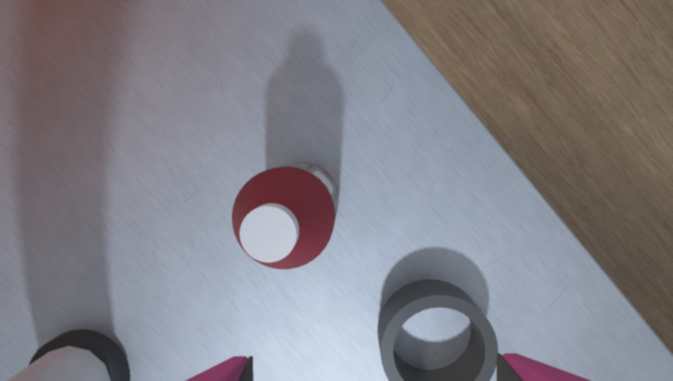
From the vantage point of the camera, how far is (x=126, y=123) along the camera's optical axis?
0.430 meters

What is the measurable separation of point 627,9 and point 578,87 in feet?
0.815

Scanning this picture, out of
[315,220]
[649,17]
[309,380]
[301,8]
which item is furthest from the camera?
[649,17]

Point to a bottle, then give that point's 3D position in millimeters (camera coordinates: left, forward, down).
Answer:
(278, 223), at (31, 249, 17)

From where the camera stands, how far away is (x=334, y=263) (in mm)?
436

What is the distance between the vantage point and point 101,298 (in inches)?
17.54

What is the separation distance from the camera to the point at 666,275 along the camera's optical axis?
4.512 feet

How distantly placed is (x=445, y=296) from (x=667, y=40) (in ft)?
4.420

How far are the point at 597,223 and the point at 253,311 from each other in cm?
124.5

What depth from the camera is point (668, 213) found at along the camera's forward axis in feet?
4.461

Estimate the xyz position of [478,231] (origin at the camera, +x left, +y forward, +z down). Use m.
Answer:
(-0.129, 0.430, 0.037)

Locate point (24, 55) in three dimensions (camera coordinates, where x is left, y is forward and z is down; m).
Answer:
(0.282, 0.428, -0.122)

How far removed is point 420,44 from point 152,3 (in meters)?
1.031

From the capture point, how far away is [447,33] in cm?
133.3

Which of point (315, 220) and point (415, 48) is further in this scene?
point (415, 48)

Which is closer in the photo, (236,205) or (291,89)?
(236,205)

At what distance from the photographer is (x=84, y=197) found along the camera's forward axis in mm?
437

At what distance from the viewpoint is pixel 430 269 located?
434mm
